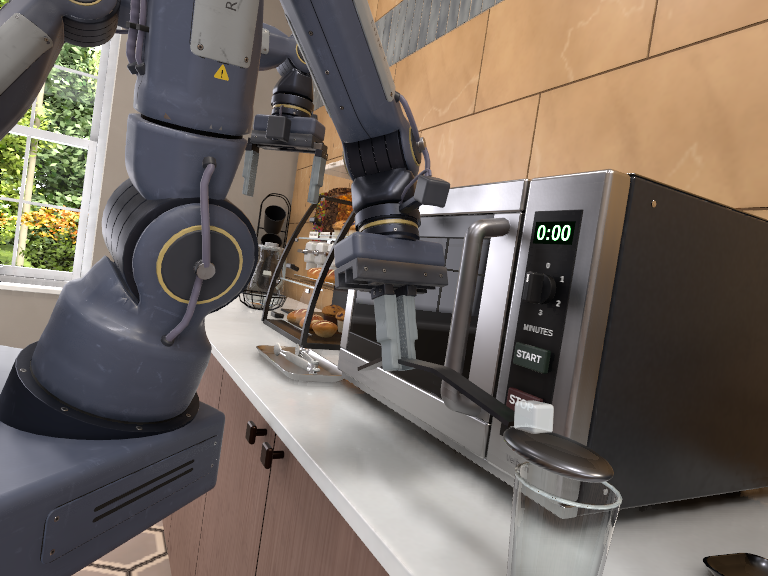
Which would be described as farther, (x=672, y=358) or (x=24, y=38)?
(x=24, y=38)

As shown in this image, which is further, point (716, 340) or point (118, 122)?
point (118, 122)

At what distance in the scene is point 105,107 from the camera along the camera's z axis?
8.479 feet

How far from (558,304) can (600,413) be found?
117 millimetres

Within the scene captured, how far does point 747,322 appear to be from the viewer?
2.039 feet

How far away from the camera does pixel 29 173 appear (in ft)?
39.14

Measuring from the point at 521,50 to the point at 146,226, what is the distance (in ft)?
4.16

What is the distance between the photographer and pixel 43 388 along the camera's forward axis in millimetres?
409

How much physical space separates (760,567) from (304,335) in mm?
1013

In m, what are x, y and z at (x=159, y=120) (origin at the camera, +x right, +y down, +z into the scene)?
(-0.169, -0.126, 0.381)

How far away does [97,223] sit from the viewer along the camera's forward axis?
99.59 inches

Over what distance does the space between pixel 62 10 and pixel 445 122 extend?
1.20 m

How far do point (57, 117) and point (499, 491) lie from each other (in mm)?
18813

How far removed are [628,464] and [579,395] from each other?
0.392 ft

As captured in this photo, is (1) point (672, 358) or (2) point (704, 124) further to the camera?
(2) point (704, 124)

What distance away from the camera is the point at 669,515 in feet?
1.93

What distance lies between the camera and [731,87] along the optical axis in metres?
0.87

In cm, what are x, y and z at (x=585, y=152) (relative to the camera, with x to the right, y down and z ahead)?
(45.2, -30.4, 113.4)

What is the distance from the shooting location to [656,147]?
985mm

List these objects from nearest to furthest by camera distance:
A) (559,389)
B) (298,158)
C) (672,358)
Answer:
(559,389), (672,358), (298,158)

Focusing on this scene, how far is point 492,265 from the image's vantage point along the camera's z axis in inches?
24.05

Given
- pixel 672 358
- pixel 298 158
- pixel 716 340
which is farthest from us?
pixel 298 158

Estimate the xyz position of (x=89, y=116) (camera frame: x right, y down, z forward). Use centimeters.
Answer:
(-941.5, -548.3, 1614.6)
